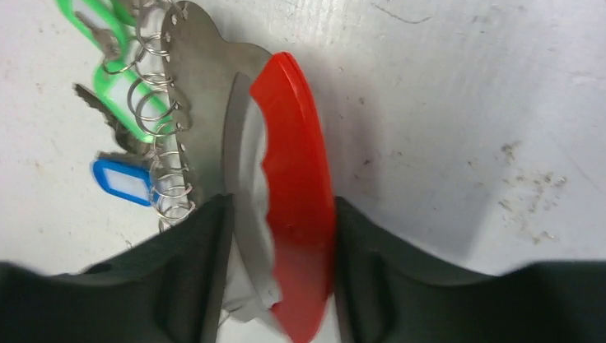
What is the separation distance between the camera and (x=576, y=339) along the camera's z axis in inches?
1.23

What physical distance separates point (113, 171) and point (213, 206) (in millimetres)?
101

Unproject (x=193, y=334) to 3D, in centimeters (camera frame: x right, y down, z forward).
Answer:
(-2.8, 4.1, 8.9)

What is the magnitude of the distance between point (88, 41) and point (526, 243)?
0.211 m

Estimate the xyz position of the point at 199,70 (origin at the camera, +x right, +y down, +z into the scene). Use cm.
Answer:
(-4.3, -4.2, 14.5)

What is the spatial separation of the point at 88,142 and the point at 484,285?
0.214 meters

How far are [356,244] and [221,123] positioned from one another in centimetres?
8.3

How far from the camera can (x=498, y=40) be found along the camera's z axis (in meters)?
0.110

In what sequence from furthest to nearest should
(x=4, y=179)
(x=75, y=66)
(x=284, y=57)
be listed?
1. (x=4, y=179)
2. (x=75, y=66)
3. (x=284, y=57)

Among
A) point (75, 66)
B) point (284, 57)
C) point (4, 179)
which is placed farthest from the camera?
point (4, 179)

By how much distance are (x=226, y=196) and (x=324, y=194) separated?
5.8 centimetres

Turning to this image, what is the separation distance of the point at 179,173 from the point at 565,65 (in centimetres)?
15.6

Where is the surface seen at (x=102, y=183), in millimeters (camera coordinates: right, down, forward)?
(-116, 7, 201)

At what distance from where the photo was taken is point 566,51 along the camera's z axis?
0.105 m

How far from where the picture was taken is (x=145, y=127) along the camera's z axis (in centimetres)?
17.5

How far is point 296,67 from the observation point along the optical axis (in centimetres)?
10.4

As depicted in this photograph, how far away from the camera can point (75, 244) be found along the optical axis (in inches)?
9.39

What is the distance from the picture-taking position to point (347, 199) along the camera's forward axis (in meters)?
0.148

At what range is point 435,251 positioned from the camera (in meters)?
0.142

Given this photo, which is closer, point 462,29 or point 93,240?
point 462,29

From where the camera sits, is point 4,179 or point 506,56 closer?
point 506,56

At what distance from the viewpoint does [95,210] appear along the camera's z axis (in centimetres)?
21.7

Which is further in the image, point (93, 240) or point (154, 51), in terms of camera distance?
point (93, 240)
